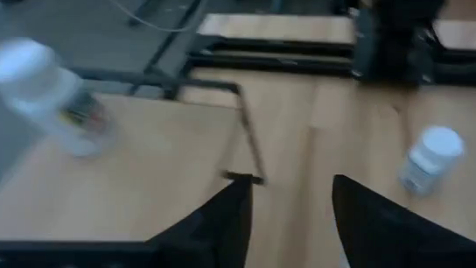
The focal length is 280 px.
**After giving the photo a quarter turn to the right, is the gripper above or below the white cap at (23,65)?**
Below.

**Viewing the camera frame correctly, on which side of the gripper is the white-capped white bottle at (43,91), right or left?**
Left.

